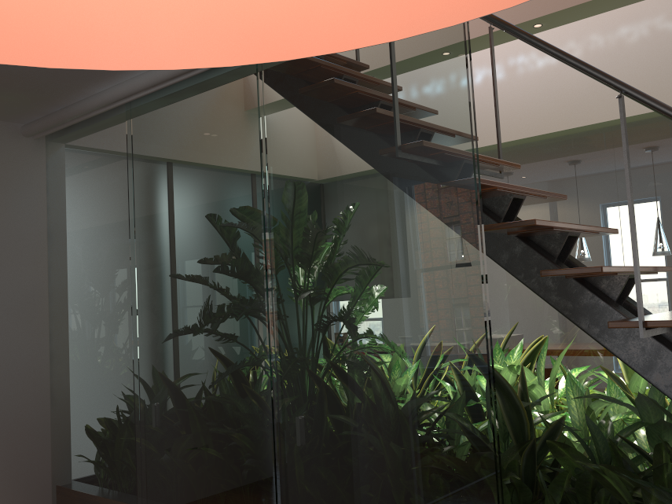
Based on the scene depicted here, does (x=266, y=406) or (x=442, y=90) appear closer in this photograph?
(x=442, y=90)

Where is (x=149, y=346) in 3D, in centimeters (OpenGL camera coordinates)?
(-84, -43, -316)

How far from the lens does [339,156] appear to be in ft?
8.01

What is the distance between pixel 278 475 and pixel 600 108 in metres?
2.92

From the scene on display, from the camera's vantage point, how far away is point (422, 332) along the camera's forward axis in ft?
7.22

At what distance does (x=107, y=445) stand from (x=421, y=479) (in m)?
1.87

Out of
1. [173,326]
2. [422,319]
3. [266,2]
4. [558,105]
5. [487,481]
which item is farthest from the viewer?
[558,105]

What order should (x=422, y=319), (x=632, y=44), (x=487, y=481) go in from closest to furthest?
(x=487, y=481)
(x=422, y=319)
(x=632, y=44)

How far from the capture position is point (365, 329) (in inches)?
92.5

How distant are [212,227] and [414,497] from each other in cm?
134

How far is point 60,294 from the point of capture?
376 cm

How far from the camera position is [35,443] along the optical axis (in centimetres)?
373

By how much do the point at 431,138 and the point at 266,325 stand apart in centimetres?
97

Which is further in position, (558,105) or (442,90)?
(558,105)

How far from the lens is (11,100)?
3.39 m

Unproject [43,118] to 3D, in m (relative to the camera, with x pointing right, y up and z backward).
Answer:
(-1.53, 0.70, -3.64)

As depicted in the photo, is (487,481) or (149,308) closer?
(487,481)

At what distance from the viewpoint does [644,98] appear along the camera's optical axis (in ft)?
6.52

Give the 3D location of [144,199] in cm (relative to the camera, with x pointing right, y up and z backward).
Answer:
(-88, 24, -321)

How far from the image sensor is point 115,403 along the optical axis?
3395 millimetres

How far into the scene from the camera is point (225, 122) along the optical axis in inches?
112

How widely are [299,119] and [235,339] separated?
90cm

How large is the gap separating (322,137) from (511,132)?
7.88 ft
